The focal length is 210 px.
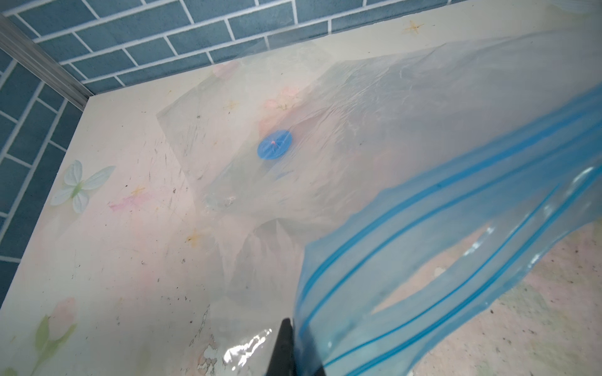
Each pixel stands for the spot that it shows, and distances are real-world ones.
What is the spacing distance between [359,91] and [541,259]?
0.273 metres

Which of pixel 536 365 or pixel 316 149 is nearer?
pixel 536 365

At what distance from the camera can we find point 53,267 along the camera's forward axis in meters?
0.292

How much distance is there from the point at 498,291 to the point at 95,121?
646 millimetres

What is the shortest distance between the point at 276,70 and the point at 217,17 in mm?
129

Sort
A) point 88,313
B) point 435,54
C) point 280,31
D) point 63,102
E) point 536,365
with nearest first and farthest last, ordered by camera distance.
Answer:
1. point 536,365
2. point 88,313
3. point 435,54
4. point 280,31
5. point 63,102

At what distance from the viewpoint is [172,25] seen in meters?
0.360

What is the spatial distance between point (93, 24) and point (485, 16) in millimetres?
627

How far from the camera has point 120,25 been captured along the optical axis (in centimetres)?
35.1

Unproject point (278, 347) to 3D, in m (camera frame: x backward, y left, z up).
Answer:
(-0.075, 0.005, -0.048)

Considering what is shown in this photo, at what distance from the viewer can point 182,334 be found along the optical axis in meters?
0.231

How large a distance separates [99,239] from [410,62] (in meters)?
0.515

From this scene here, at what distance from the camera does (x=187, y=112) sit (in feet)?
1.204

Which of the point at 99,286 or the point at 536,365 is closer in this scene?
the point at 536,365

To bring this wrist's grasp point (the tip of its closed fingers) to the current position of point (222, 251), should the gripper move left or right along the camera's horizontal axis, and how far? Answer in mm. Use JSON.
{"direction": "left", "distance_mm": 87}

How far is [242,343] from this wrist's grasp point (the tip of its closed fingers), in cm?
15.9

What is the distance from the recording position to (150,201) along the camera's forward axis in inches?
12.05

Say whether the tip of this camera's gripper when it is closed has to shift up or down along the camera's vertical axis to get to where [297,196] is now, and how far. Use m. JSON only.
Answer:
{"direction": "up", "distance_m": 0.056}

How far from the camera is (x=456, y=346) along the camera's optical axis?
188mm

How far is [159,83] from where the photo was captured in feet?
1.355

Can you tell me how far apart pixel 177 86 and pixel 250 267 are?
1.175ft

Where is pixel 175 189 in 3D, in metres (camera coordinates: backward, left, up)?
(-0.307, 0.173, 0.016)

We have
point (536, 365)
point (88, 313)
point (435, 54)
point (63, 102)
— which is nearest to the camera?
point (536, 365)

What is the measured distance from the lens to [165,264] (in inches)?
10.44

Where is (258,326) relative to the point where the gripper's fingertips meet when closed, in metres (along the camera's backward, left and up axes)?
(-0.126, 0.037, -0.072)

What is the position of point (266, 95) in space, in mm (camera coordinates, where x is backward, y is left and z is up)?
(-347, 46, 163)

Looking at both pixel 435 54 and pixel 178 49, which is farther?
pixel 178 49
